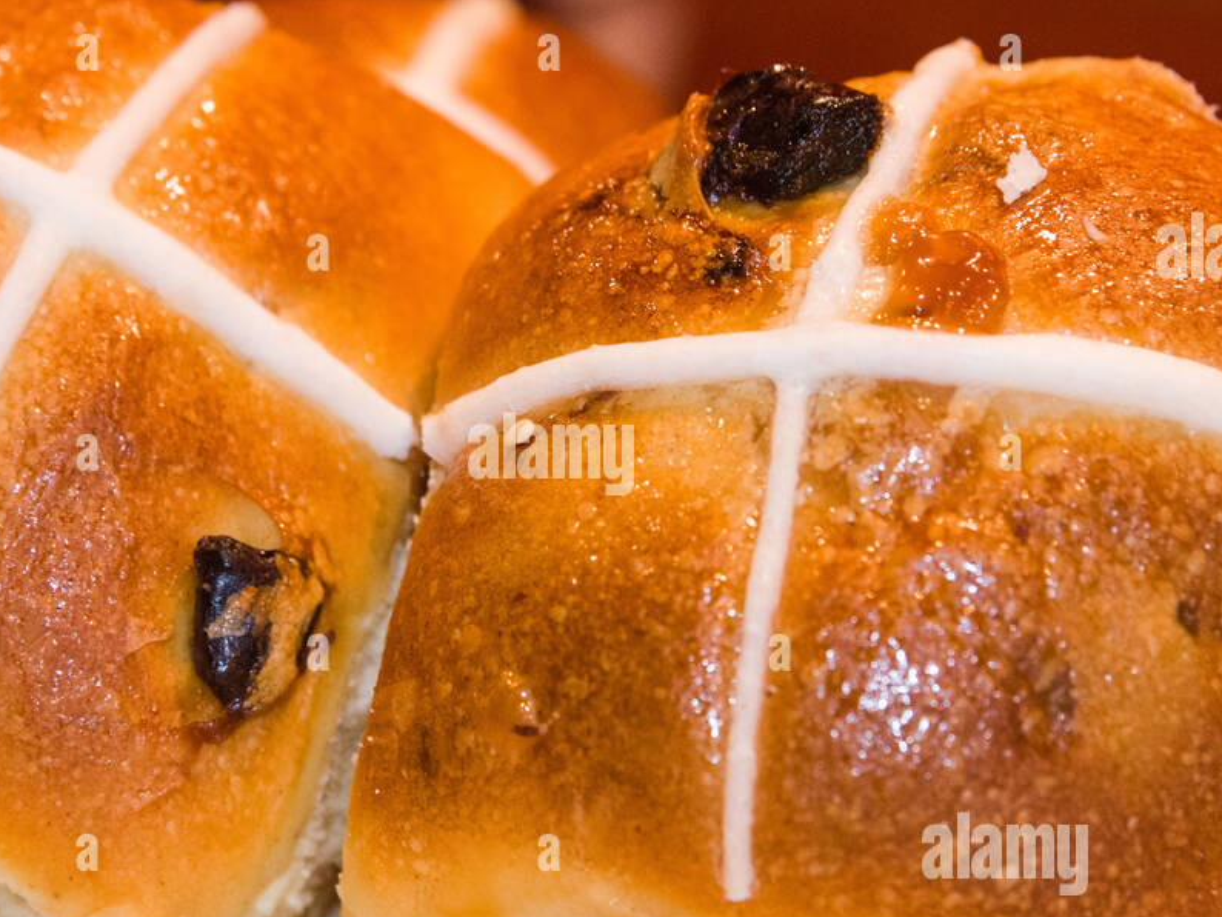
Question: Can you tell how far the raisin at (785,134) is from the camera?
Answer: 7.9 inches.

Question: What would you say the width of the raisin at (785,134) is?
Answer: 0.5 inches.

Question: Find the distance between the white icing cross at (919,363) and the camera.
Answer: 7.4 inches.

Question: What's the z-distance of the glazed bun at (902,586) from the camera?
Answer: 7.2 inches.

